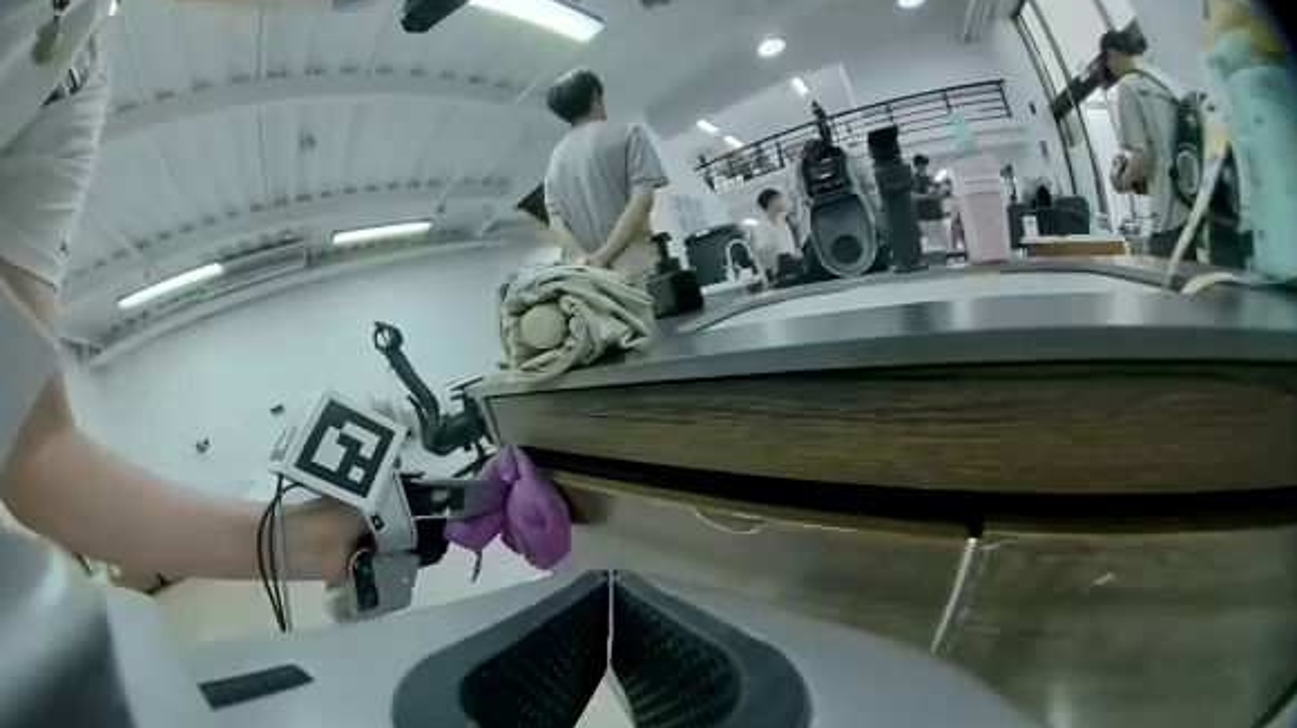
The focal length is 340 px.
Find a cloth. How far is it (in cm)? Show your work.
Location: (603, 315)
Opposite edges: (501, 331), (648, 301)
Size in the image = sqrt((648 - 501)**2 + (331 - 301)**2) = 150 px
Physical size ~ 10.0 cm
Distance from the camera = focal length * physical size / size in the image = 340 * 10.0 / 150 = 22.7 cm
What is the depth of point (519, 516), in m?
0.288
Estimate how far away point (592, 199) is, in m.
1.123
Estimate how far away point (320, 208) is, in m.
2.479
